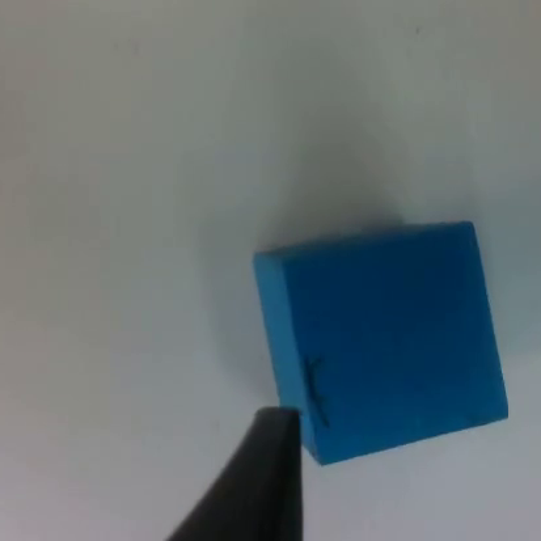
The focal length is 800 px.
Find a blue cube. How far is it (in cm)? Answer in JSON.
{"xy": [377, 338], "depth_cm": 18.8}
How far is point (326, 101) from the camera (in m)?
0.24
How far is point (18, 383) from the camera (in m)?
0.22
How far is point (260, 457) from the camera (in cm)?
9.7
